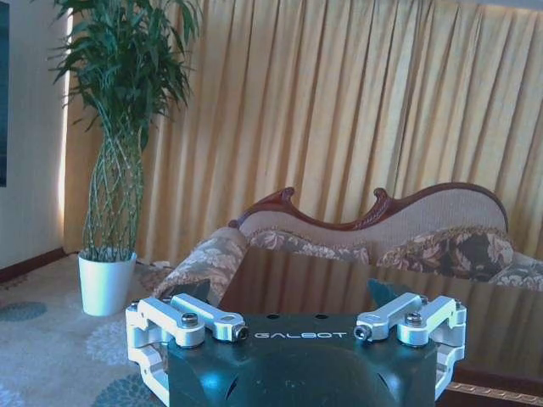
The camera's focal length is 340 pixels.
1. hey which is further back, pixel 14,293 or the table at pixel 322,281
It may not be in the frame, in which case answer skip.
Pixel 14,293 sits farther back.
